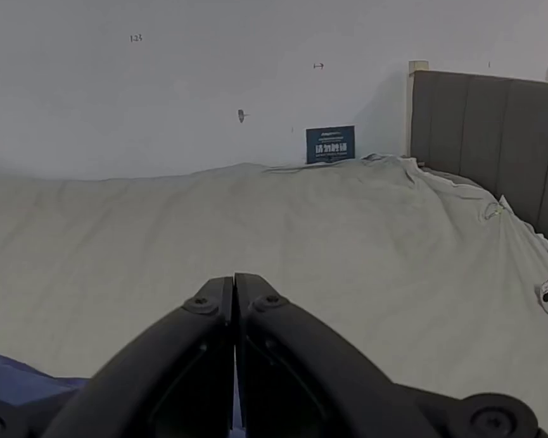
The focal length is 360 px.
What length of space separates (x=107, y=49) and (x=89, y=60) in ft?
0.243

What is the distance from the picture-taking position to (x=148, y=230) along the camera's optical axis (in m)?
0.765

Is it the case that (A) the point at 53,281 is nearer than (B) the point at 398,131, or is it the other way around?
(A) the point at 53,281

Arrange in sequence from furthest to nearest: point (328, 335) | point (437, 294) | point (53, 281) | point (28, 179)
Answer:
point (28, 179) > point (53, 281) > point (437, 294) > point (328, 335)

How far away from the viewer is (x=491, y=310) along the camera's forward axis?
472mm

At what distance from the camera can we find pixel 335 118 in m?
1.205

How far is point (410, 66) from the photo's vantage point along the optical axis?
110.4 cm

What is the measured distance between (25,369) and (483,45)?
1640 mm

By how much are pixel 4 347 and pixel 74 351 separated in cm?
11.1

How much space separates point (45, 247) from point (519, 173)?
39.31 inches

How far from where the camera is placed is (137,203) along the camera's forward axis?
2.982 feet

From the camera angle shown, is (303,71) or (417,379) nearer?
(417,379)

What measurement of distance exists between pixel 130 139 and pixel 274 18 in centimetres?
64.1

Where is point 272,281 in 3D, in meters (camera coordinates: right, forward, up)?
(-0.002, 0.595, -0.104)

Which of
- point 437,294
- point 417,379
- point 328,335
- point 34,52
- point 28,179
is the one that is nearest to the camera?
point 328,335

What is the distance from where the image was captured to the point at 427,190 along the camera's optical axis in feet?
2.781

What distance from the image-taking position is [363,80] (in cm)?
116.2

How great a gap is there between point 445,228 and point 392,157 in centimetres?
51.8

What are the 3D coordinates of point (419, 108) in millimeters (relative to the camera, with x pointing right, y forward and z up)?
(474, 1061, 330)

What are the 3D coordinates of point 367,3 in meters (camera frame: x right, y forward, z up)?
(0.339, 1.051, 0.714)

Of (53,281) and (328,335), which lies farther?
(53,281)

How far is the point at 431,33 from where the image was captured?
1.123 metres

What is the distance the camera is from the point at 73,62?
1.000 meters
